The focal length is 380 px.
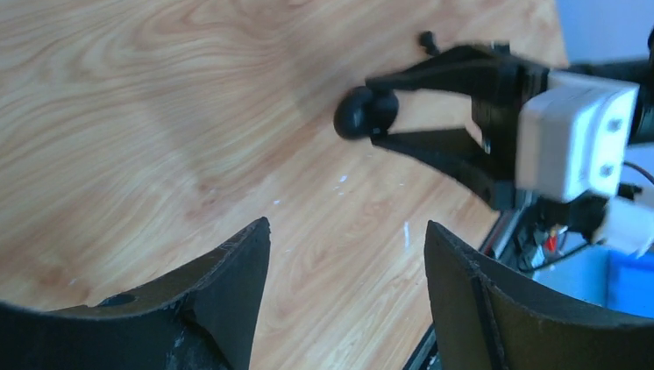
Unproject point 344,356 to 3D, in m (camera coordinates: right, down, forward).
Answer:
(0.016, 0.155, 0.342)

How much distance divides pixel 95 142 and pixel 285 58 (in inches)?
5.70

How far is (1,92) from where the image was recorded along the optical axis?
196 mm

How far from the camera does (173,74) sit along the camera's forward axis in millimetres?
246

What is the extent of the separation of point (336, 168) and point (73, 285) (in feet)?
0.656

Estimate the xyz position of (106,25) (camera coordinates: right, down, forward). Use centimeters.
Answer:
(-12.6, -9.1, 22.2)

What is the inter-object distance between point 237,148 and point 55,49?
0.373 feet

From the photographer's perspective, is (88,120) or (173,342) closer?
(173,342)

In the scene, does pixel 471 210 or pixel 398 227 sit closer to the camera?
pixel 398 227

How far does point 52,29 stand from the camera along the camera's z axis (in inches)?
8.16

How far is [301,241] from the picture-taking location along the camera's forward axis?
311 millimetres

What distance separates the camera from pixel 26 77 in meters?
0.201

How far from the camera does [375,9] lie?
358 mm

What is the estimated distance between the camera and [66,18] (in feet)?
0.692

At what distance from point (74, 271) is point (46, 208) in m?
0.037

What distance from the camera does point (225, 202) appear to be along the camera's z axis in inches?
10.61

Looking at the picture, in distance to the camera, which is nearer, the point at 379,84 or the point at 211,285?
the point at 211,285

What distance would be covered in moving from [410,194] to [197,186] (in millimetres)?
222

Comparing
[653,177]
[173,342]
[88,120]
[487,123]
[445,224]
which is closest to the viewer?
[173,342]

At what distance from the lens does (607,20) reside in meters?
0.631

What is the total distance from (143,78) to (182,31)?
41 millimetres

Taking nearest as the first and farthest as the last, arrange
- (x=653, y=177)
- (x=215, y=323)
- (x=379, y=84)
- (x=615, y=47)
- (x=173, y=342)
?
(x=173, y=342) < (x=215, y=323) < (x=379, y=84) < (x=615, y=47) < (x=653, y=177)

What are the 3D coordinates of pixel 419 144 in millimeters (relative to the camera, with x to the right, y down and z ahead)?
(69, -30, 277)
